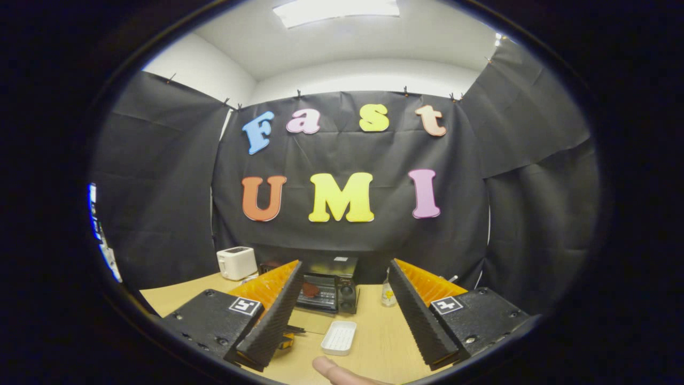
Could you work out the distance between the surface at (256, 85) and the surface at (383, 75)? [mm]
1726 mm

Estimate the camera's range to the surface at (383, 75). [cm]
142.1 cm

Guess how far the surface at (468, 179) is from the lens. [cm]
83.0 cm

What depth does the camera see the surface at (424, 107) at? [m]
0.980 m

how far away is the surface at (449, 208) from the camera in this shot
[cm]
83.6 cm

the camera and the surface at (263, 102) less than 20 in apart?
No

